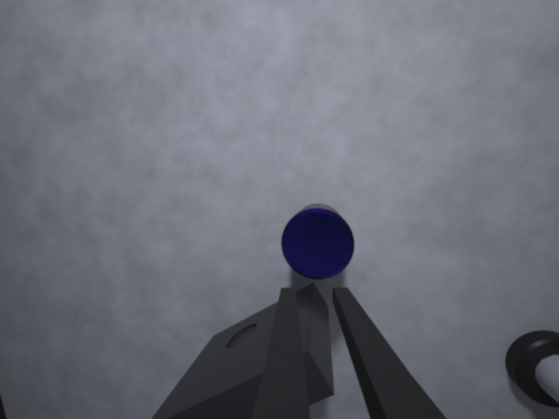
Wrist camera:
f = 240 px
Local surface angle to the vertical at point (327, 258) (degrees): 90
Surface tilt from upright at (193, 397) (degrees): 0
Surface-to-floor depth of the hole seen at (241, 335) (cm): 0.4
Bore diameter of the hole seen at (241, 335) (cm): 4.6
